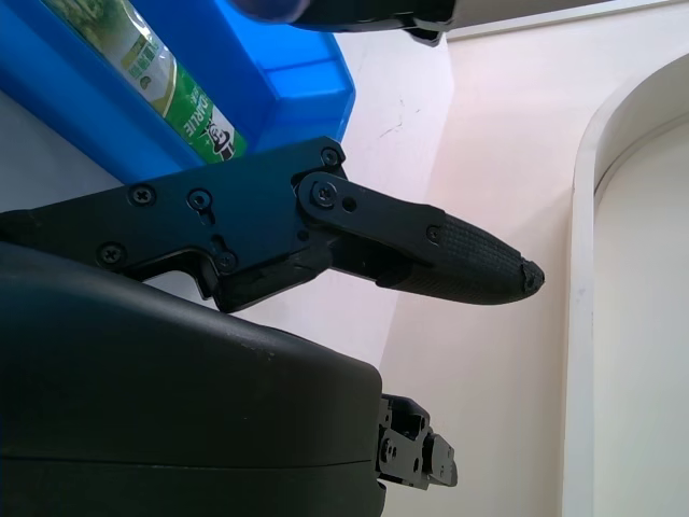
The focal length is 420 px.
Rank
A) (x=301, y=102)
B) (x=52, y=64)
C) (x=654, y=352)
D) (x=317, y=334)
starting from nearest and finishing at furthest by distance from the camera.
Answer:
1. (x=52, y=64)
2. (x=301, y=102)
3. (x=317, y=334)
4. (x=654, y=352)

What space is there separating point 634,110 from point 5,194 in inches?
46.58

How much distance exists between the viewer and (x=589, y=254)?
2.598 feet

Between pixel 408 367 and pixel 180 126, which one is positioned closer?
pixel 180 126

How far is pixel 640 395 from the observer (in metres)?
0.80

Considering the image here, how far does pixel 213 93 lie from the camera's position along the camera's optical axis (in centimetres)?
30.0

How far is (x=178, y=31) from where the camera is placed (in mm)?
271

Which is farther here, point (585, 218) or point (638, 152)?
point (638, 152)

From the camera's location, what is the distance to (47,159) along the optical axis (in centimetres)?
20.8

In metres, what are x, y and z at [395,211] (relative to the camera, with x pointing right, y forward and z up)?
(0.010, 0.098, 0.011)

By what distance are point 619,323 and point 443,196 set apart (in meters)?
0.53

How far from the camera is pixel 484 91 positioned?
127.2 centimetres

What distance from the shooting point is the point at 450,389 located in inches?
36.82

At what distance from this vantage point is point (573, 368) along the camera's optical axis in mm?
705

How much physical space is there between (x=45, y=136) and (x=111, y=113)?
0.06m

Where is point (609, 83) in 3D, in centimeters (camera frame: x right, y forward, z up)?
(67.6, 110.3, 46.3)

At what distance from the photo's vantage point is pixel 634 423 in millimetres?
775

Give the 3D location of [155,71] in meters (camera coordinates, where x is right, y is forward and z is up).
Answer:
(-0.105, 0.223, 0.100)

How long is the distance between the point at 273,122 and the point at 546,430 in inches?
31.45

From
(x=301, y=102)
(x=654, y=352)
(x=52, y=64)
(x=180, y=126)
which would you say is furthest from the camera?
(x=654, y=352)

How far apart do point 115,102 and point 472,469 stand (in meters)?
0.90

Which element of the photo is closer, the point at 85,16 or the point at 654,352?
the point at 85,16

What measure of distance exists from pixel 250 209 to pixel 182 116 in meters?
0.19
